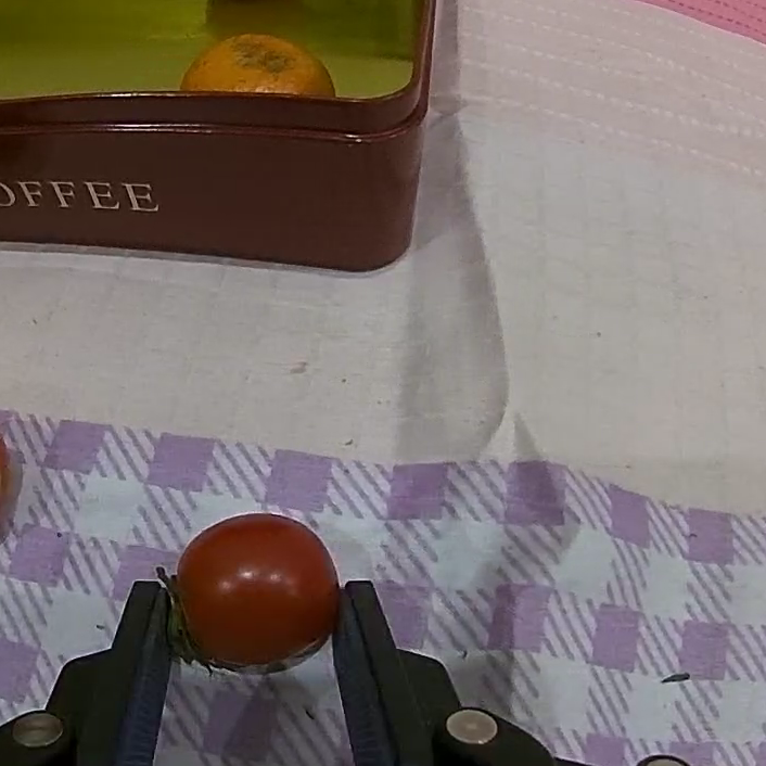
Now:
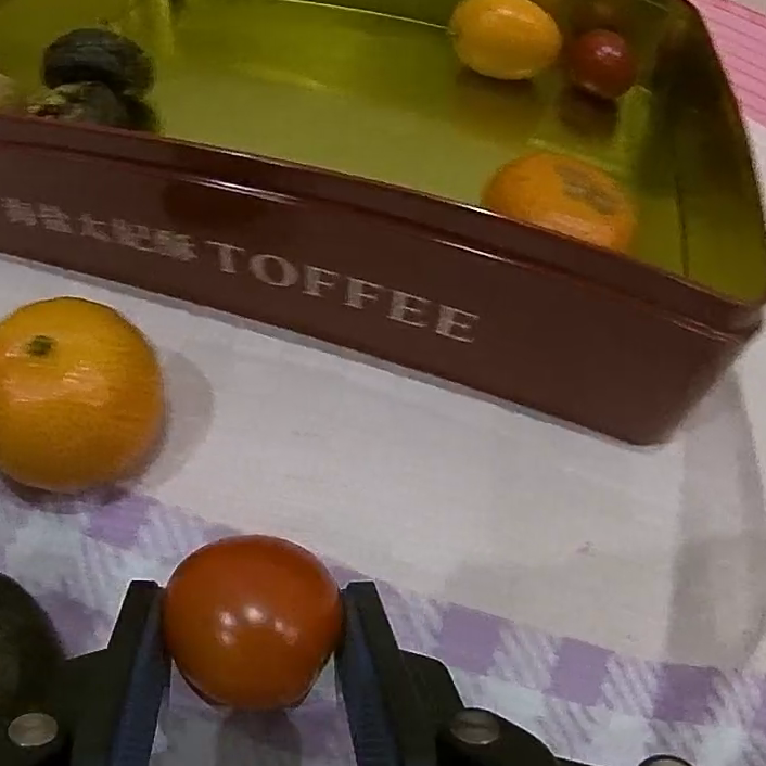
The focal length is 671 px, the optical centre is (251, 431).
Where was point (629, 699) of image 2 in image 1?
[358, 502]
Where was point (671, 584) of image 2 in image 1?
[397, 390]
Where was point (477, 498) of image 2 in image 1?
[190, 342]
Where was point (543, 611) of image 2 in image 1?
[255, 429]
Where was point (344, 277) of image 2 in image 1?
[46, 183]
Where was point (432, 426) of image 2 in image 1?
[150, 291]
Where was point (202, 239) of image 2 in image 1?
out of view
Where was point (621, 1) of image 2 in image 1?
out of view
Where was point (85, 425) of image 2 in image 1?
out of view
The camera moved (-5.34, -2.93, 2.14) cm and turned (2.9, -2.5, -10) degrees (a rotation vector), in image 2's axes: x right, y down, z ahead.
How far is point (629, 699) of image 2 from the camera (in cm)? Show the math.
Same point in image 1: (358, 502)
Lens distortion: too large to triangulate
Depth by eye ≈ 11.4 cm
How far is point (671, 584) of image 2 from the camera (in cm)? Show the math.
Same point in image 1: (397, 390)
Lens distortion: too large to triangulate
Depth by eye ≈ 12.4 cm
